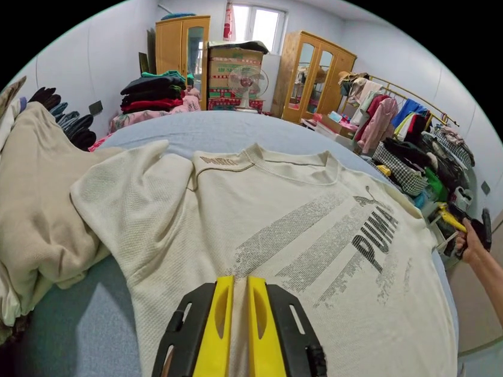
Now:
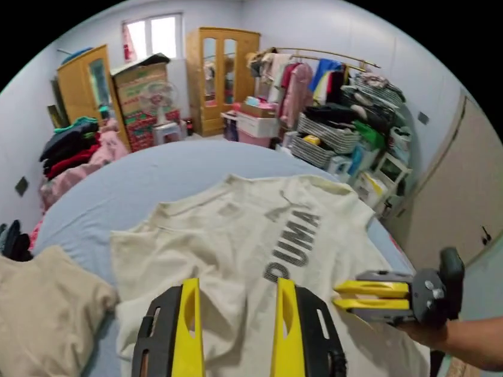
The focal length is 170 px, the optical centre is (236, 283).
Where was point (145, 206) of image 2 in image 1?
[235, 146]
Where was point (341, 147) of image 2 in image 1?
[408, 186]
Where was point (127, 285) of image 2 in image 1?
[203, 191]
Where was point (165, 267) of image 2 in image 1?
[252, 193]
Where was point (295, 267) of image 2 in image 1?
[379, 250]
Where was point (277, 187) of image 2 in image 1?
[363, 182]
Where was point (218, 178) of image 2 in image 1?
[311, 153]
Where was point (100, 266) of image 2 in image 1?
hidden
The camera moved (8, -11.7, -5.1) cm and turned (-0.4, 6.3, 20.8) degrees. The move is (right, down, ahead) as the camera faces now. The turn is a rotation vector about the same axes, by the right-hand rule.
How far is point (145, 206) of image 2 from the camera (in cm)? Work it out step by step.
Same point in image 1: (235, 146)
Lens distortion: too large to triangulate
Depth ≈ 39.1 cm
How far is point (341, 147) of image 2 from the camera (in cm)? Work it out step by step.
Same point in image 1: (408, 186)
Lens distortion: too large to triangulate
Depth ≈ 97.3 cm
